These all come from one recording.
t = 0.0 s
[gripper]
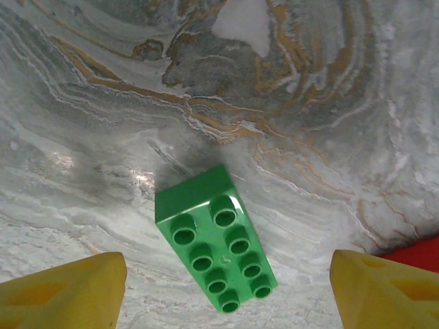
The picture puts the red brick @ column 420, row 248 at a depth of 15.8 cm.
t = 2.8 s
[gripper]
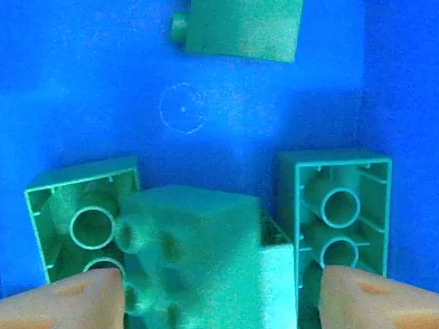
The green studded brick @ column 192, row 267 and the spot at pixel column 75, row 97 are 7.5 cm apart.
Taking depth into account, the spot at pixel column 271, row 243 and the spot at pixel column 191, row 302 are 4.9 cm apart.
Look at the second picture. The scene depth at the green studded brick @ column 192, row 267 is 9.5 cm.
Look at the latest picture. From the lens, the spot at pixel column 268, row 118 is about 15.2 cm away.
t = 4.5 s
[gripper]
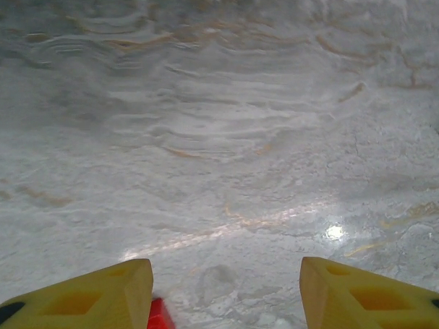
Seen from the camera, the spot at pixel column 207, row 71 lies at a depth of 19.8 cm.
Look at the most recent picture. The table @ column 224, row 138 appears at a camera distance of 20.7 cm.
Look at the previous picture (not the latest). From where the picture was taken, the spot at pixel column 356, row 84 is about 15.4 cm away.
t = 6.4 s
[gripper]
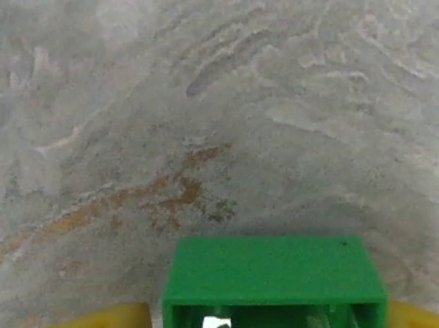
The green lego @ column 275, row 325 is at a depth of 8.0 cm.
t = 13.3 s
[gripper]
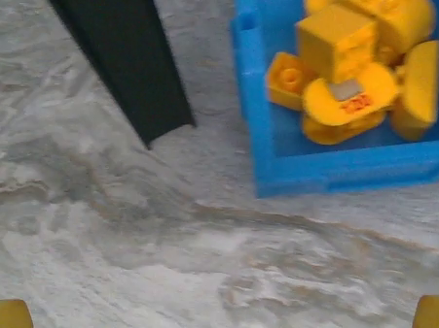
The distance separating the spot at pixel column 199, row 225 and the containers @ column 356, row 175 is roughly 11.1 cm.
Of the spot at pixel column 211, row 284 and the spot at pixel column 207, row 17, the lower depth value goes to the spot at pixel column 211, row 284.
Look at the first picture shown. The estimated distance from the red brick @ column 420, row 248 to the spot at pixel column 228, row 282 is 12.2 cm.
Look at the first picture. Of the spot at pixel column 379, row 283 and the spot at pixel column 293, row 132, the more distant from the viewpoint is the spot at pixel column 293, row 132.
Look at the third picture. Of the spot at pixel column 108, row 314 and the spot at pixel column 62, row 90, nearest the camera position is the spot at pixel column 108, row 314.
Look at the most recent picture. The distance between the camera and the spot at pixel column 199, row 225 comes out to 27.0 cm.
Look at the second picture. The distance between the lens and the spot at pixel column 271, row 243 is 14.0 cm.
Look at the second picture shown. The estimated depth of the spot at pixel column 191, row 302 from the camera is 9.7 cm.
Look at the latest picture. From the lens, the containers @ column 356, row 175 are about 22.7 cm away.
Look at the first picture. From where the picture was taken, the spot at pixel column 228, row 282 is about 11.7 cm away.
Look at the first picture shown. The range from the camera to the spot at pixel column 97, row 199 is 10.7 cm.
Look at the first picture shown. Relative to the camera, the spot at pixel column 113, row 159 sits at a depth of 10.1 cm.
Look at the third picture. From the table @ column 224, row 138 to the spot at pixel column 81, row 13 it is 12.3 cm.
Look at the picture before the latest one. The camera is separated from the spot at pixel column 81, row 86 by 8.9 cm.
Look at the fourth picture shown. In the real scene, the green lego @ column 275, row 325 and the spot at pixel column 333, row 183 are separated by 2.7 cm, point to point.
